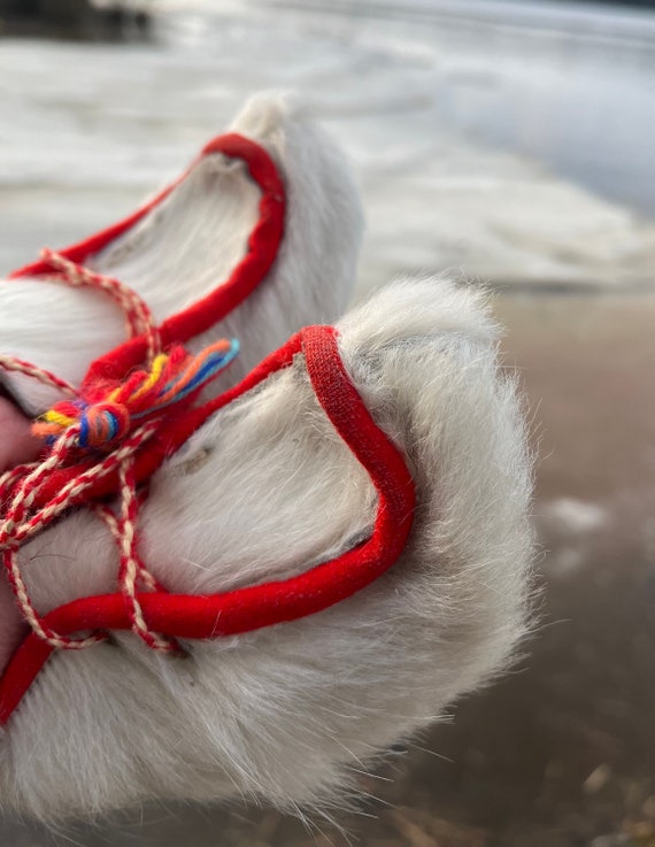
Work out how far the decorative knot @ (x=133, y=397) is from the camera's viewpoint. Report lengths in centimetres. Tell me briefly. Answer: 22.0 centimeters from the camera.
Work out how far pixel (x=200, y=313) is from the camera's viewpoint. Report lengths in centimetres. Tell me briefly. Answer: 26.1 centimeters from the camera.
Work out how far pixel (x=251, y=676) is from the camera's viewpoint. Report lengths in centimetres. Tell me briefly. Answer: 19.8 centimeters from the camera.
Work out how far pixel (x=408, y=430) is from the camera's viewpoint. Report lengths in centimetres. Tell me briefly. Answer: 18.9 centimeters from the camera.
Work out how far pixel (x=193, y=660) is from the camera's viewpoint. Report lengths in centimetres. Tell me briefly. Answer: 20.4 centimeters from the camera.
